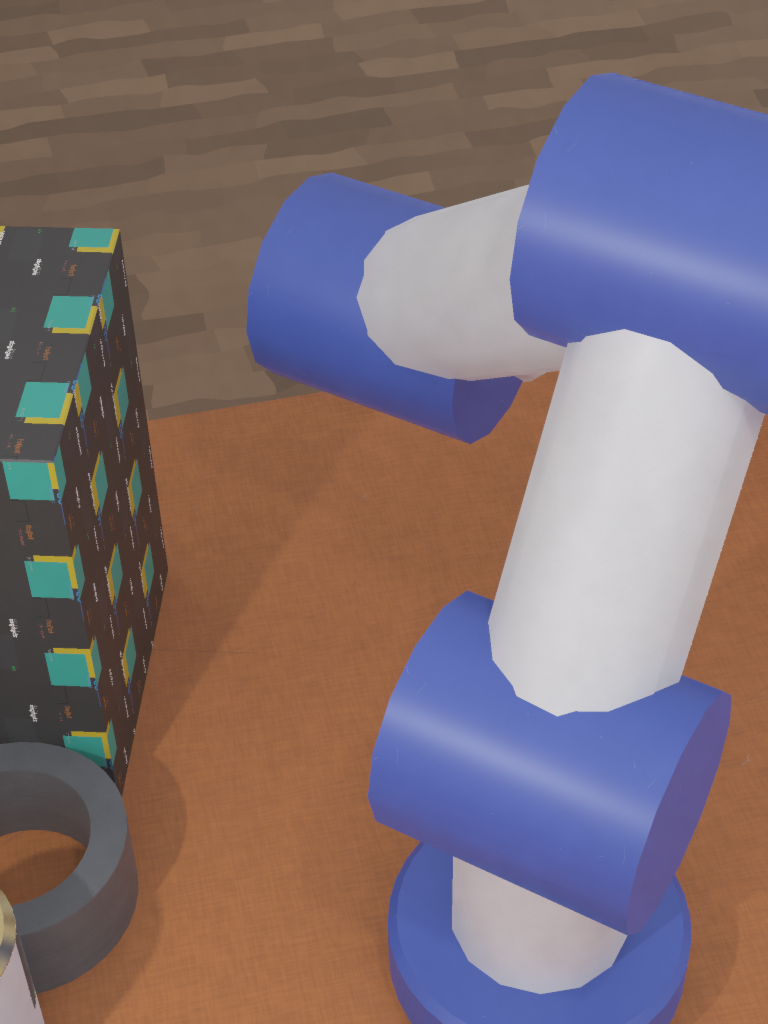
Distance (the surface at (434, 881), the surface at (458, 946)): 0.036 m.
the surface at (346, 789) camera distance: 0.910 m.
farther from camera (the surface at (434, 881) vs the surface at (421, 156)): The surface at (421, 156).
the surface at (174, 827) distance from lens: 0.895 m.
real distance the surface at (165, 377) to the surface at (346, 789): 1.514 m.
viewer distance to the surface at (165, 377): 2.367 m.
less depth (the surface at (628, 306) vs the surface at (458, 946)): The surface at (628, 306).
